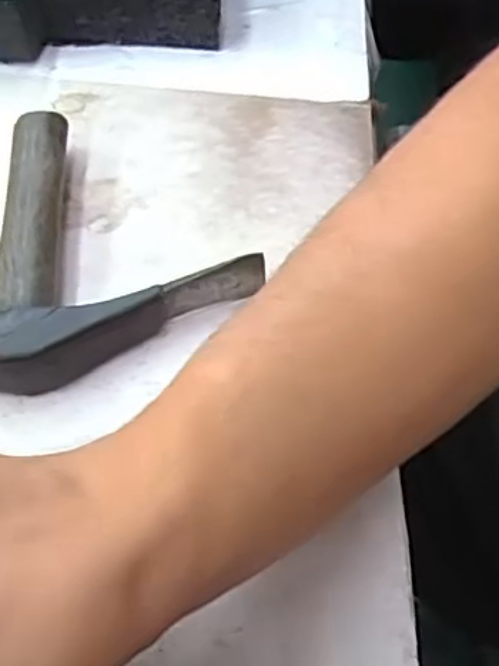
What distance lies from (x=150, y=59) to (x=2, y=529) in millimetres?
311

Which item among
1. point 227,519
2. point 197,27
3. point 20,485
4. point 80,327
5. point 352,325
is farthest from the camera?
point 197,27

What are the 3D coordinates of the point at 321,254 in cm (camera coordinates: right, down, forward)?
(2.1, -2.3, 23.4)

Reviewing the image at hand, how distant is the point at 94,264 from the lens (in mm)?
331

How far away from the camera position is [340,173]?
1.182 ft

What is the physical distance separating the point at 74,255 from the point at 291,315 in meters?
0.15

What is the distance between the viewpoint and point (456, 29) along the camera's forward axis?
30.71 inches

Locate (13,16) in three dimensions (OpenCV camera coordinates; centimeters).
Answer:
(-11.4, -15.2, 38.5)

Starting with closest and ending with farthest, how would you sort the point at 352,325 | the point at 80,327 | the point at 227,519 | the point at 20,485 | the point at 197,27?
the point at 20,485 < the point at 227,519 < the point at 352,325 < the point at 80,327 < the point at 197,27

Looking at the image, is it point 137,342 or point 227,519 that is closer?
point 227,519

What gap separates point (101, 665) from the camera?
16.9 cm

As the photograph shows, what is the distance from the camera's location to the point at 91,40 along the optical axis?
414 millimetres

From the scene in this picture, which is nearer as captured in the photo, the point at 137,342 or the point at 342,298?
the point at 342,298

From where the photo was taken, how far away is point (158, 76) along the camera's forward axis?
0.41 meters

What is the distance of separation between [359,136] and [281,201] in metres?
0.06

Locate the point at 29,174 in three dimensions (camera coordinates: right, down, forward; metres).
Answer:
(-0.090, -0.065, 0.328)

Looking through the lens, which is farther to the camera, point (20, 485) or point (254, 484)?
point (254, 484)

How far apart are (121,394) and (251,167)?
12.6 cm

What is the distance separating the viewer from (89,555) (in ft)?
0.55

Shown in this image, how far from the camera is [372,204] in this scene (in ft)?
0.80

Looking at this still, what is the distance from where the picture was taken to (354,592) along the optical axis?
255 mm

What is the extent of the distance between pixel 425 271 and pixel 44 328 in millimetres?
133

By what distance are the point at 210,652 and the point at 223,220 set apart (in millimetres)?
176
